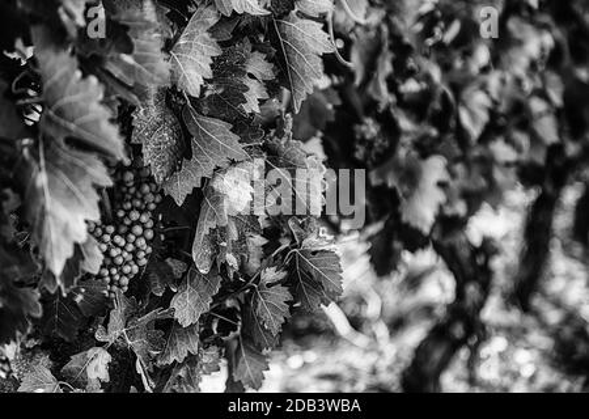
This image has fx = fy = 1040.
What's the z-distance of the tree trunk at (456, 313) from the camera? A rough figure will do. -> 246cm
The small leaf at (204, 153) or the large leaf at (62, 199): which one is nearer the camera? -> the large leaf
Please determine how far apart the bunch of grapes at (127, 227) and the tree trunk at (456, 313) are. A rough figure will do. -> 129cm
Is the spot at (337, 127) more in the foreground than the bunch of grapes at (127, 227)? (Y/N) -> N
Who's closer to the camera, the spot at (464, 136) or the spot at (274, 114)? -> the spot at (274, 114)
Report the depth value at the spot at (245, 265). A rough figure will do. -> 146cm
